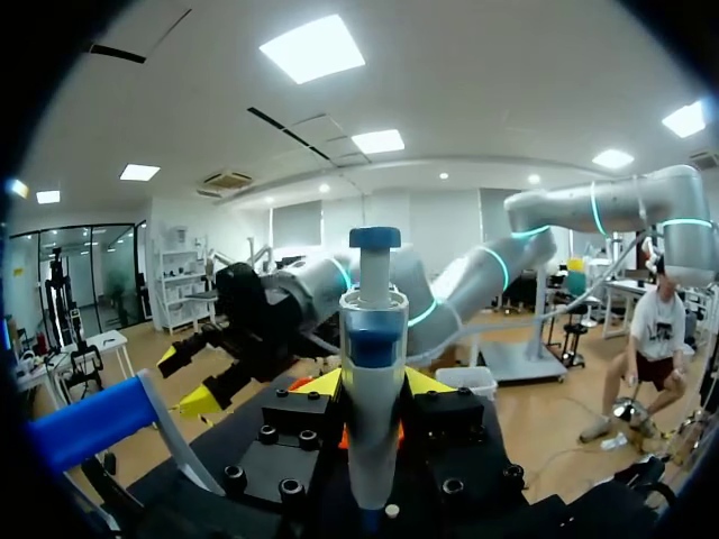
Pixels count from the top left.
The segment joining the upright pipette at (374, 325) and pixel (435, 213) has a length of 5.20 m.
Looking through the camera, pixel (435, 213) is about 4.88 m away.
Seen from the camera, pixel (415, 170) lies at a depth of 3.70 m.
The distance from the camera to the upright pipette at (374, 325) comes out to 0.08 m.
